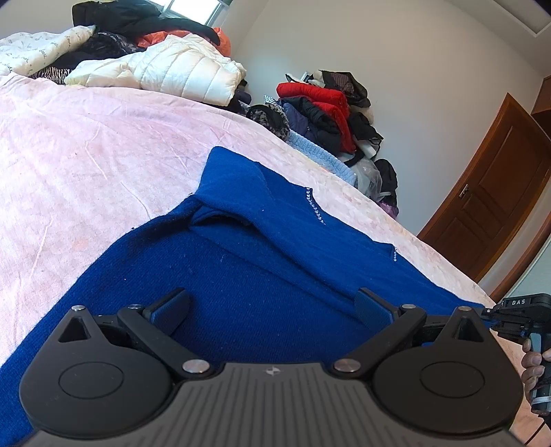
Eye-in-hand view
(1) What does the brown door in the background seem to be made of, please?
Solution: Wood
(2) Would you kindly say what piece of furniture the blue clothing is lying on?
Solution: A bed
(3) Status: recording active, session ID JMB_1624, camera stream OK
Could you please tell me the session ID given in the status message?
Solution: JMB_1624
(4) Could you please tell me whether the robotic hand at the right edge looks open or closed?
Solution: Closed, pinching the fabric
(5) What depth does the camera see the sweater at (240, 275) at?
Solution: 0.17 m from the camera.
